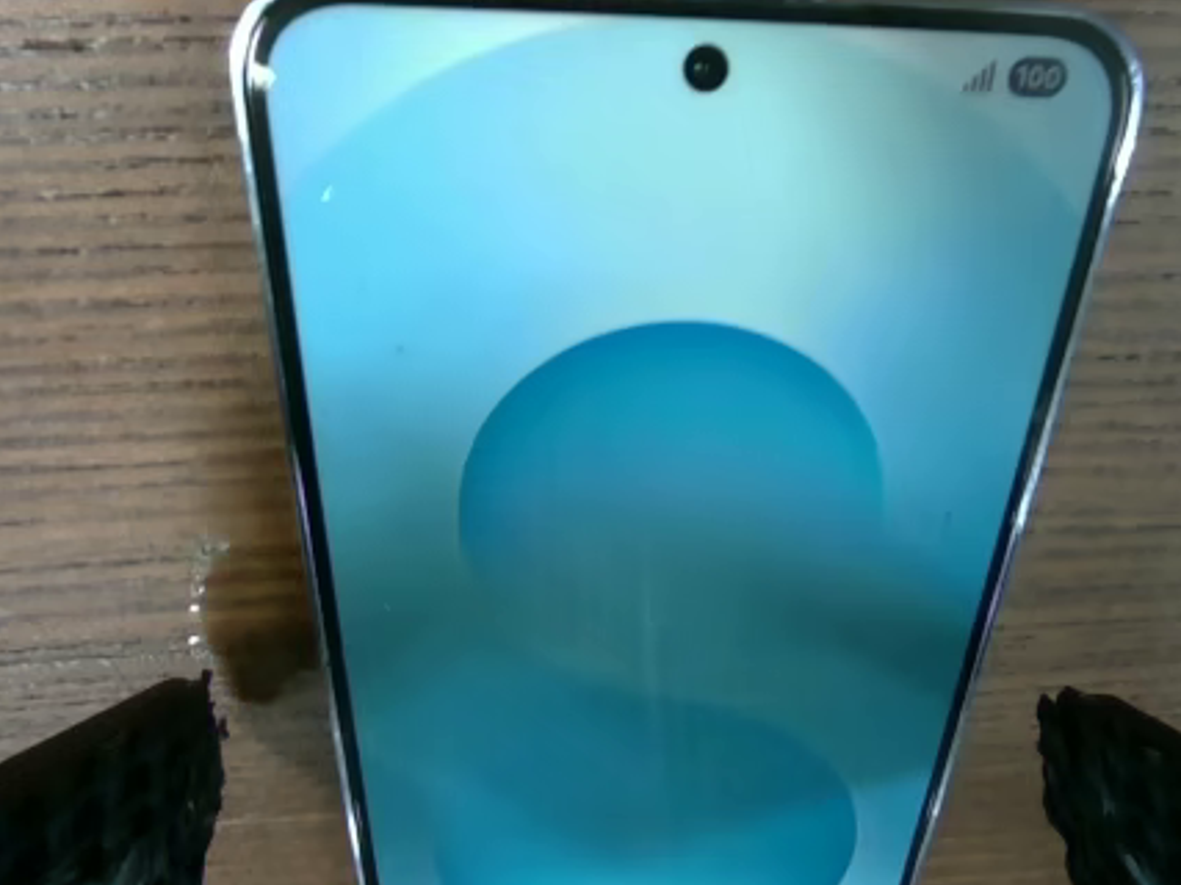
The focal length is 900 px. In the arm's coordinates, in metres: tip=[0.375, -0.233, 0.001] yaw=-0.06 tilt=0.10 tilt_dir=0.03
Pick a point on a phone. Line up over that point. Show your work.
Phone: at (684, 228)
Spot straight below the gripper: (640, 716)
Offset right in the image ≈ 0.003 m
Offset up in the image ≈ 0.053 m
Image right, in the arm's axes = (cos(yaw), sin(yaw)) = (cos(-0.06), sin(-0.06)) = (0.998, -0.060)
Image up, in the arm's axes = (-sin(yaw), cos(yaw)) = (0.060, 0.998)
Move = offset right * image right + offset up * image up = 0.003 * (0.998, -0.060) + 0.053 * (0.060, 0.998) = (0.006, 0.053) m
Goal = tip + move = (0.375, -0.233) + (0.006, 0.053) = (0.381, -0.180) m
Distance to move = sqrt(0.006^2 + 0.053^2) = 0.053 m
Lined up before moving (within 0.02 m)? 0.053 >= 0.02, so no
